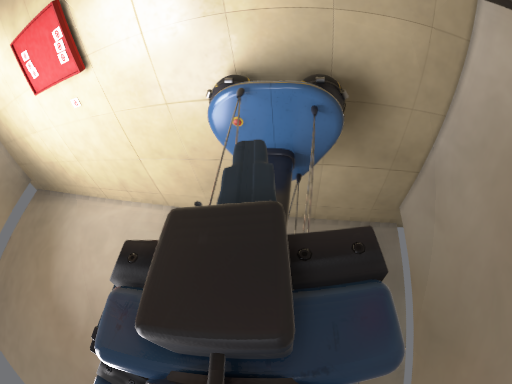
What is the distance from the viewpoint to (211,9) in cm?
74.9

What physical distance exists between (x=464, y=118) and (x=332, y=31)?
0.745 meters

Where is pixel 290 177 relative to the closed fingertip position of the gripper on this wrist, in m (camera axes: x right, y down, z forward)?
(0.141, -0.034, 0.754)

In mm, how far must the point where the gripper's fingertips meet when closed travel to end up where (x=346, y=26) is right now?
945

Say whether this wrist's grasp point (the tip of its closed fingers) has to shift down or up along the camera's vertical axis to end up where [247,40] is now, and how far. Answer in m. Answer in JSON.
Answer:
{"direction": "up", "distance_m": 0.643}

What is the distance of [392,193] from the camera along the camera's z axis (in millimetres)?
1444

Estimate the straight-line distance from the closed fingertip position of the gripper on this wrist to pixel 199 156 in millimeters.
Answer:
1414

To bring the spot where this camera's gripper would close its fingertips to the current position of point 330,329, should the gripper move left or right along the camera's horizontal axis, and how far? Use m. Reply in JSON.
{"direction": "right", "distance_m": 0.021}

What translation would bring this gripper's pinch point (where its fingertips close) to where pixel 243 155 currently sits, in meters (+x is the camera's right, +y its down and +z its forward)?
(-0.005, 0.002, -0.024)

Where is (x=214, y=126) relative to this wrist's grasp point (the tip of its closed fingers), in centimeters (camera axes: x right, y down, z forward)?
(-17.6, -25.8, 78.9)

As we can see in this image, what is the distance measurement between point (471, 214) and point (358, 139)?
0.727 m

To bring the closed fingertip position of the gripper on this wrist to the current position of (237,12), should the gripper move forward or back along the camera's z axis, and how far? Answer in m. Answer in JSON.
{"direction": "forward", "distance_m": 0.597}

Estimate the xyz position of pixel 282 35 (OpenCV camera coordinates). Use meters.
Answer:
(0.113, -0.667, 0.813)

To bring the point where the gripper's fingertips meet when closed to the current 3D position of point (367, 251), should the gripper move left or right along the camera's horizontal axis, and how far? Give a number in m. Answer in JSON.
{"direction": "right", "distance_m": 0.038}

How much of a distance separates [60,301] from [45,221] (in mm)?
1361

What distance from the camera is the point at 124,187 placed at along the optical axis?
6.597 feet

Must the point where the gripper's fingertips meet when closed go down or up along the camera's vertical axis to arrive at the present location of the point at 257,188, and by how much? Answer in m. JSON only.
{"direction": "down", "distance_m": 0.022}

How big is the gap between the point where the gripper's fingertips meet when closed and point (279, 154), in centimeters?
82.8

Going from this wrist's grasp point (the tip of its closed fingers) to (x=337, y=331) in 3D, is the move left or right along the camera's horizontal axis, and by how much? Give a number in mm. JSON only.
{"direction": "right", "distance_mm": 23}

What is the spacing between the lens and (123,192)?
2094mm
